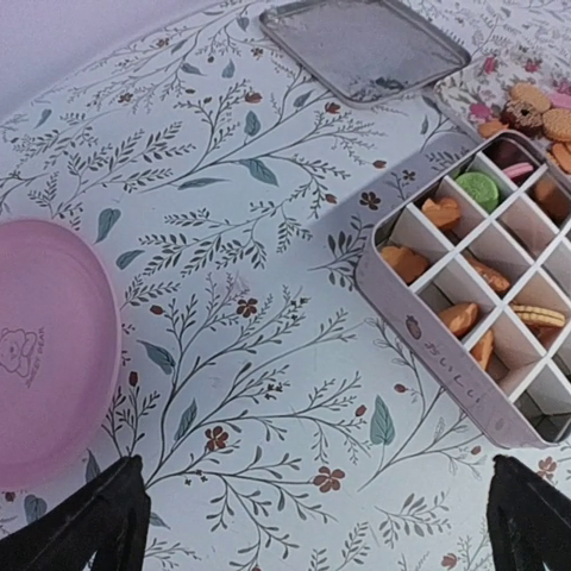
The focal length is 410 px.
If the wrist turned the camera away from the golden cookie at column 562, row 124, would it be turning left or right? Left
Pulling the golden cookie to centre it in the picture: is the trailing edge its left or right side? Right
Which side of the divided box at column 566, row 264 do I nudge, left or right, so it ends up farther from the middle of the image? Left
